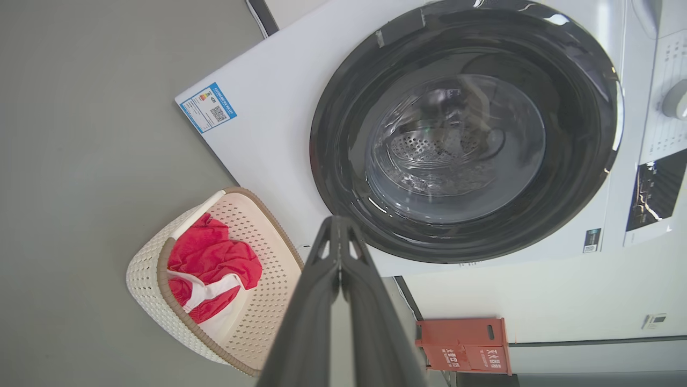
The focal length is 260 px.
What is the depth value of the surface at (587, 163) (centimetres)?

39.2 cm

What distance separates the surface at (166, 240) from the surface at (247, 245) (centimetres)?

21.7 cm

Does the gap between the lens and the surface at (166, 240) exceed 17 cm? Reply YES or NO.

YES

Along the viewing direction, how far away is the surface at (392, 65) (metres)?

0.379 m

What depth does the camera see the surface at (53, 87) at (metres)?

0.382 m

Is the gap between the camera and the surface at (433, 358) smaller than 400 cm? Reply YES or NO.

YES

